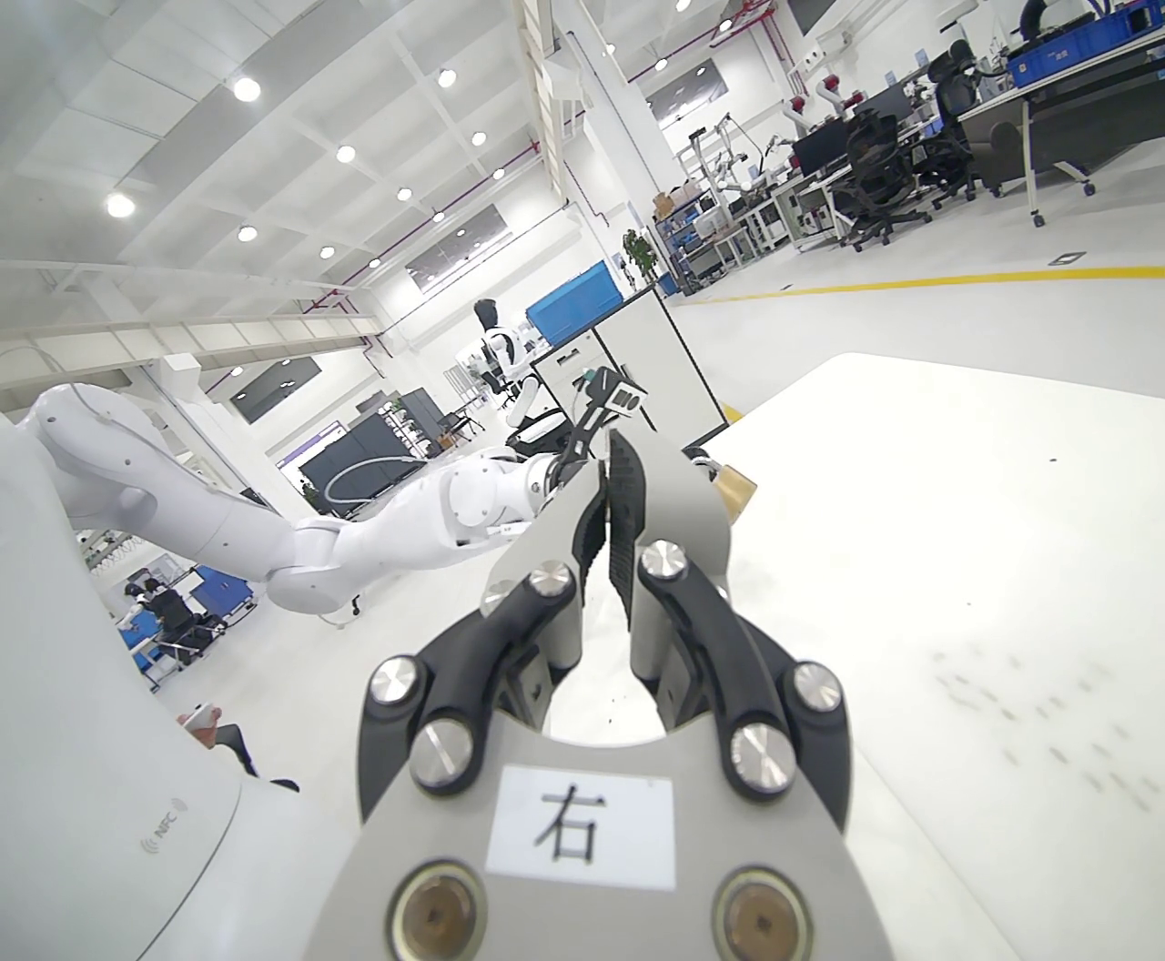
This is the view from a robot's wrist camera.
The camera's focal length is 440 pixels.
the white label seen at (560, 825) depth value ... 5.2 cm
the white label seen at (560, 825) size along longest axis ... 2.2 cm
